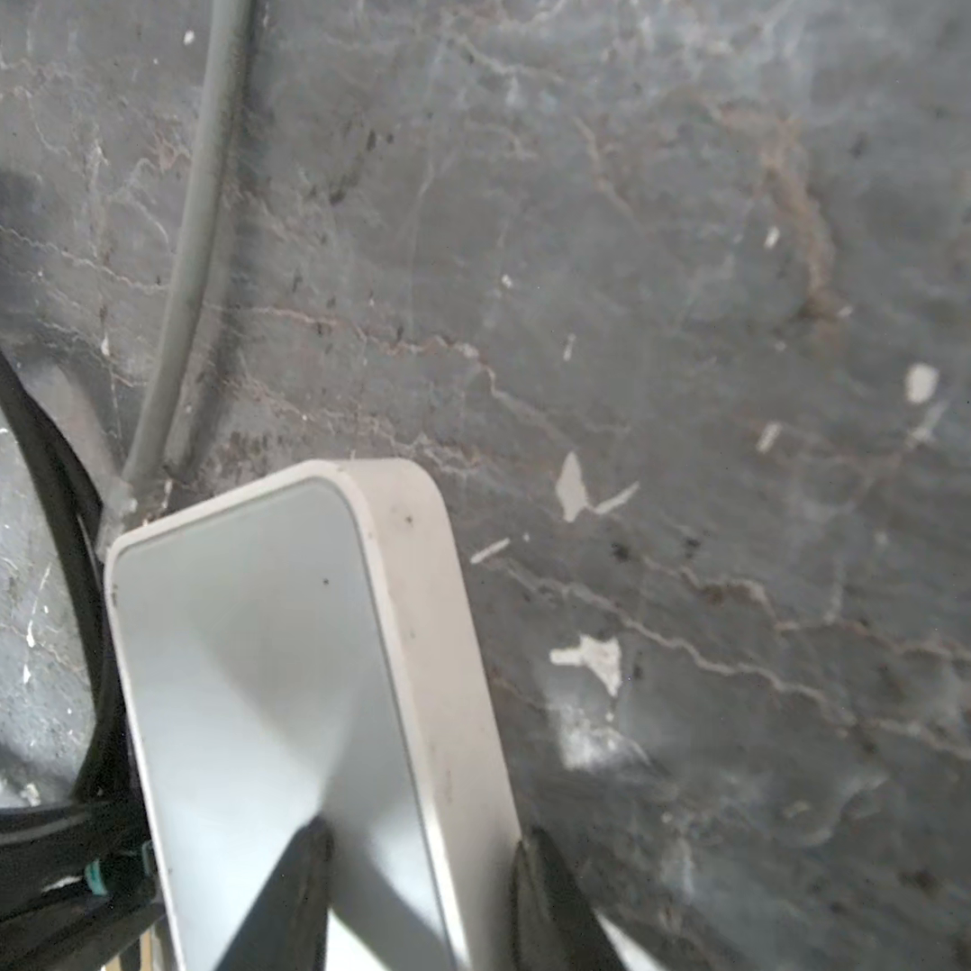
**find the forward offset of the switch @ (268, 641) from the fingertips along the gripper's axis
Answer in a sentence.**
The approach-axis offset between the TCP and the switch @ (268, 641) is 1.7 cm.

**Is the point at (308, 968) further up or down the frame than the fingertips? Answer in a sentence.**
In the frame, the point at (308, 968) appears further down.

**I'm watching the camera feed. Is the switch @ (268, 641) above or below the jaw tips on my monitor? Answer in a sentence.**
In the photo, the switch @ (268, 641) is above the jaw tips.

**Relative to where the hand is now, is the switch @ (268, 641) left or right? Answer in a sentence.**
From the hand's current position, the switch @ (268, 641) is to the left.

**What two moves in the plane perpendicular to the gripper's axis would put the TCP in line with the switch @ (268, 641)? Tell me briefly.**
Shift 2.4 cm to the left and 2.6 cm up.

